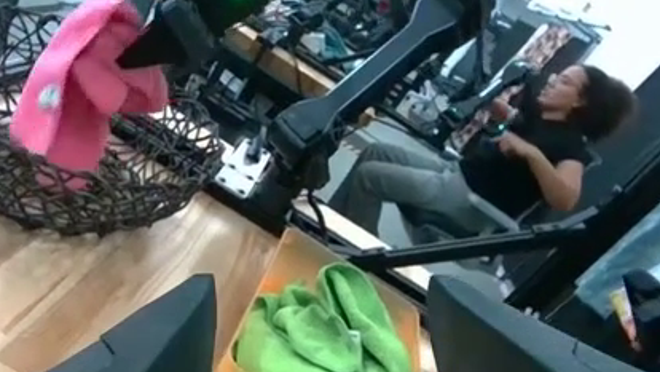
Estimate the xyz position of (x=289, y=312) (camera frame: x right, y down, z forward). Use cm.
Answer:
(-3.9, 11.9, 48.1)

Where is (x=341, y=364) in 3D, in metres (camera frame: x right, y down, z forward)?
(0.009, 0.152, 0.436)

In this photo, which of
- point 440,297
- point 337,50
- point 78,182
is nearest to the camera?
point 440,297

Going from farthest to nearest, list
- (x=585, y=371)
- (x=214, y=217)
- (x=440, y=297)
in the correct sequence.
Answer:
1. (x=214, y=217)
2. (x=440, y=297)
3. (x=585, y=371)

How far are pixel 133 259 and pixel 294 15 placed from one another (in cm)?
157.3

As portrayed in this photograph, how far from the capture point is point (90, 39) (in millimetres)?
461

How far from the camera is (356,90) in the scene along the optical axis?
66.7 cm

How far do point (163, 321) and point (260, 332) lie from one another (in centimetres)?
40.0

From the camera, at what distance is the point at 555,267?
688 millimetres

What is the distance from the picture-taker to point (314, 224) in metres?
0.748

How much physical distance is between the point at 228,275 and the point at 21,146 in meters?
0.259

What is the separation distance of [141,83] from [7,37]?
19.9 centimetres

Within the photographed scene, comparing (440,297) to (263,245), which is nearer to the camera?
(440,297)

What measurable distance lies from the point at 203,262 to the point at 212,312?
488mm

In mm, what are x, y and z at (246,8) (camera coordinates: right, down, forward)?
(-78, -162, 477)

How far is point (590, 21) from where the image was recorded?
14.879ft

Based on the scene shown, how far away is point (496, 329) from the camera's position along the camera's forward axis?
0.081 metres

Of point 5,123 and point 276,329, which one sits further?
point 5,123

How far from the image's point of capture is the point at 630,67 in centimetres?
445.8

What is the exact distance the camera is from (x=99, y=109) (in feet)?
1.603

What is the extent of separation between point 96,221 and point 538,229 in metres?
0.533

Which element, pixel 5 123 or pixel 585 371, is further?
pixel 5 123

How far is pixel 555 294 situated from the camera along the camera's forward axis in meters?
0.701
